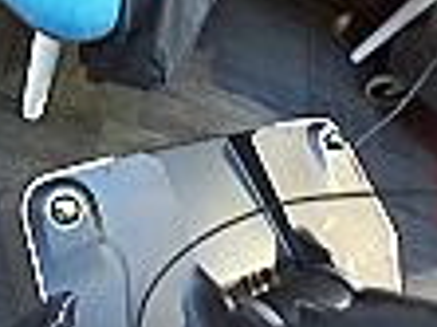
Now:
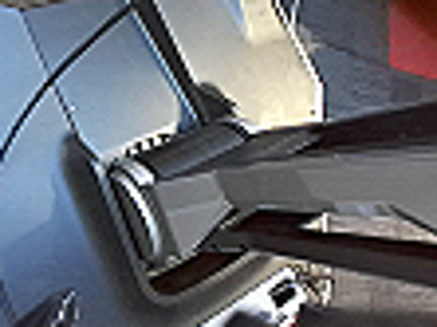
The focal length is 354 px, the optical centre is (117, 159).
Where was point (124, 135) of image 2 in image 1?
[234, 268]
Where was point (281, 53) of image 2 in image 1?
[361, 204]
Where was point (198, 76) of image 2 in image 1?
[296, 223]
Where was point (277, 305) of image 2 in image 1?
out of view
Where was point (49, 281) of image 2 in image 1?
out of view
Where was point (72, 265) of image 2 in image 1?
out of view
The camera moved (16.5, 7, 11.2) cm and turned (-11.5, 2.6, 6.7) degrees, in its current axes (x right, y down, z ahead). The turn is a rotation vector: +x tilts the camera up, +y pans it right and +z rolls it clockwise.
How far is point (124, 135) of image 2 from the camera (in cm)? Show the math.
Same point in image 1: (234, 268)
Lens distortion: small
Corrected for the turn = (234, 268) rotated by (11.5, -2.6, -6.7) degrees = (220, 180)
Disparity in x = 220 − 124 = 96 px
Pixels from centre = 220 − 117 = 103 px
Depth = (focal length × move right − pixels from centre × move ahead) ÷ disparity = (354 × 16.5 − 103 × 11.2) ÷ 96 = (5841 − 1153.6) ÷ 96 = 4687.4 ÷ 96 = 48.8 cm
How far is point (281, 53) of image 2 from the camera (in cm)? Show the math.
Same point in image 1: (361, 204)
Lens distortion: small
Corrected for the turn = (361, 204) rotated by (11.5, -2.6, -6.7) degrees = (338, 105)
Disparity in x = 338 − 281 = 57 px
Pixels from centre = 338 − 117 = 221 px
Depth = (focal length × move right − pixels from centre × move ahead) ÷ disparity = (354 × 16.5 − 221 × 11.2) ÷ 57 = (5841 − 2475.2) ÷ 57 = 3365.8 ÷ 57 = 59.0 cm
